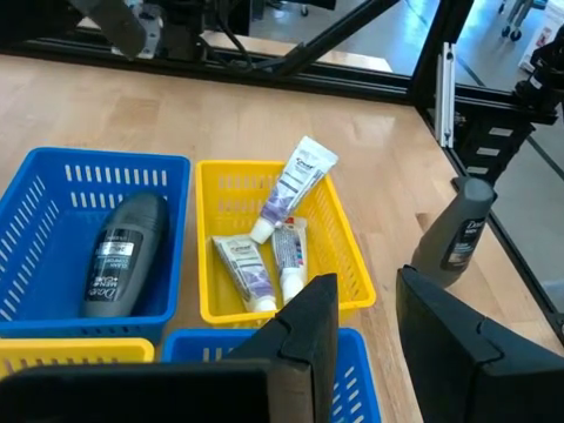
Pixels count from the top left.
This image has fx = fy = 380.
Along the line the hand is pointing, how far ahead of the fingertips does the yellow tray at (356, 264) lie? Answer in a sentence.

The axial distance from the jaws to the yellow tray at (356, 264) is 150 mm.

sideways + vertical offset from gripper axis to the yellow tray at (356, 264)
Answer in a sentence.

The sideways and vertical offset from the gripper's axis to the yellow tray at (356, 264) is 9 mm right and 72 mm down.

